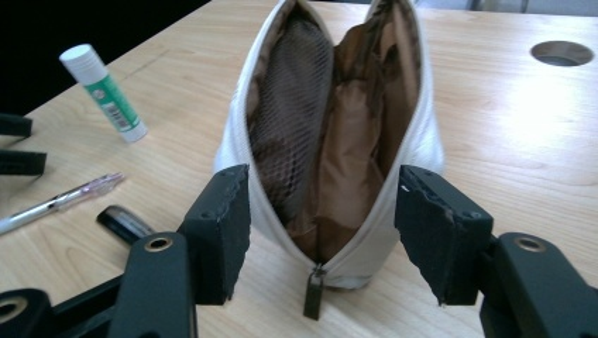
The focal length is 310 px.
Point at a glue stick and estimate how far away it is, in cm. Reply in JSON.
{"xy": [79, 59], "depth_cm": 25.5}
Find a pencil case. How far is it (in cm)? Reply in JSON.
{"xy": [334, 151], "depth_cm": 25.8}
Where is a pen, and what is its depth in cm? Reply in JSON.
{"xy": [100, 186], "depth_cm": 27.6}
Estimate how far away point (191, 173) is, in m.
0.275
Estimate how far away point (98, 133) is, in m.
0.345
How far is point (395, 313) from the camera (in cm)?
17.3
